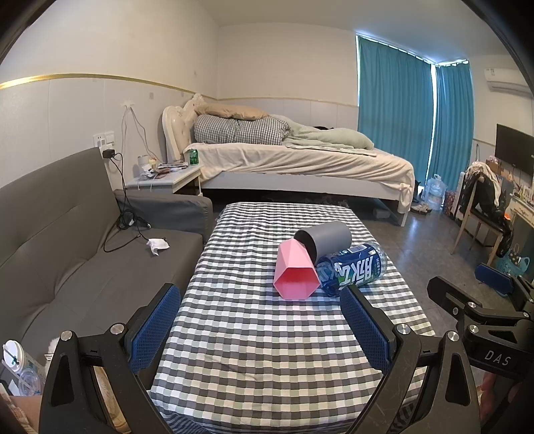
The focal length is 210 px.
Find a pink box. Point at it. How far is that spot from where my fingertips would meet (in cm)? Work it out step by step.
Where the fingertips would meet: pixel (258, 282), depth: about 13.1 cm
Pink box: pixel (295, 276), depth: about 28.7 cm
Ahead = object depth - fingertip depth = 28.7 - 13.1 = 15.6 cm
Right of the fingertips: about 5.3 cm
Down from the fingertips: about 3.4 cm
Straight-line distance = sqrt(ahead^2 + right^2 + down^2) = sqrt(15.6^2 + 5.3^2 + 3.4^2) = 16.8 cm
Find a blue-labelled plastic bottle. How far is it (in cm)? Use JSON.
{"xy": [360, 264], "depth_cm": 27.8}
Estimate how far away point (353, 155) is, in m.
1.399
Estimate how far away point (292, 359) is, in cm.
21.0
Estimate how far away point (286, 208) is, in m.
0.610
